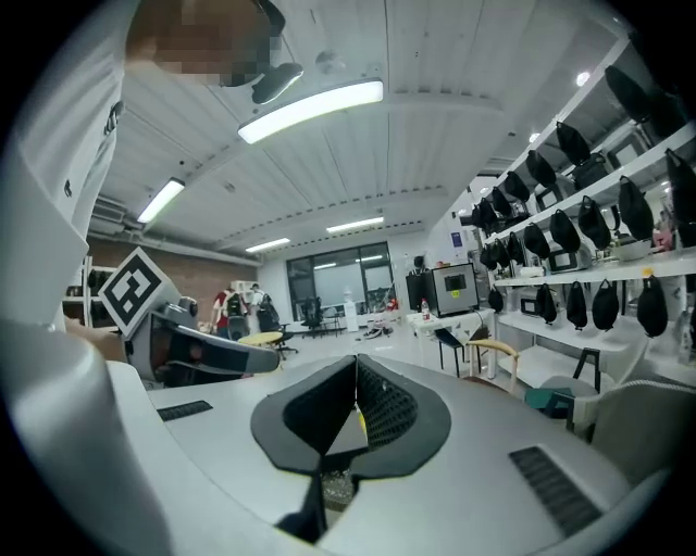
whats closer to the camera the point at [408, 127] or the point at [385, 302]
the point at [408, 127]
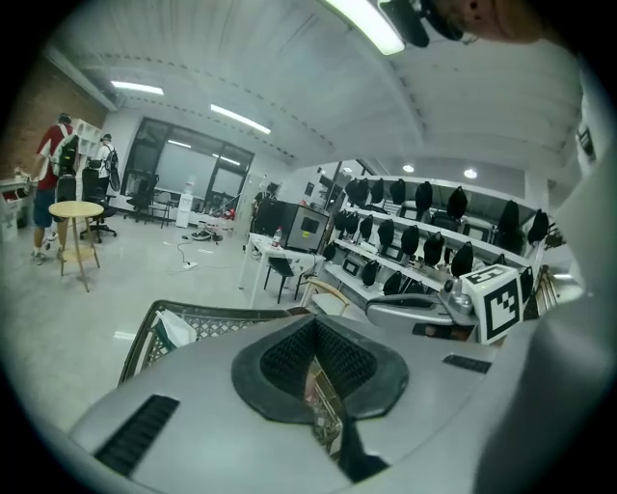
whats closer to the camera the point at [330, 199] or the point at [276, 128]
the point at [276, 128]
